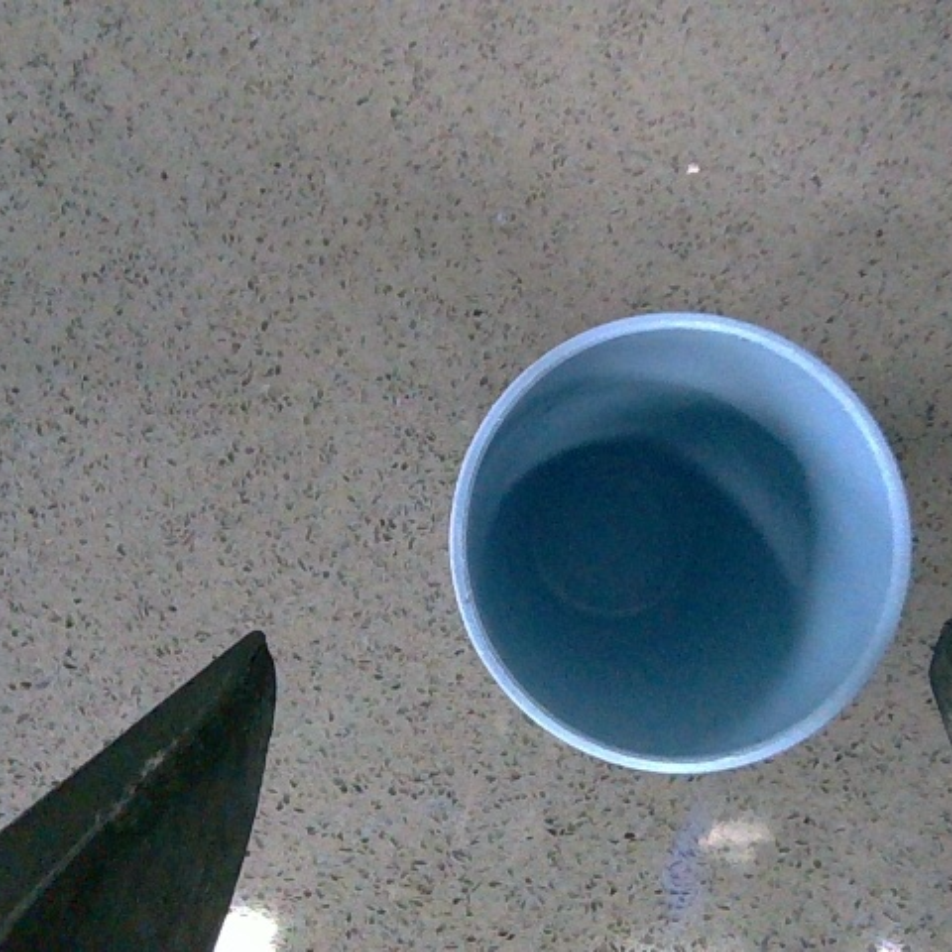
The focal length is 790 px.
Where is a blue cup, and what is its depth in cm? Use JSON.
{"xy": [681, 526], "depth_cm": 23.9}
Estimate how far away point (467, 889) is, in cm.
22.9
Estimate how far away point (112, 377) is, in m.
0.241
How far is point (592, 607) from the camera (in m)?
0.236
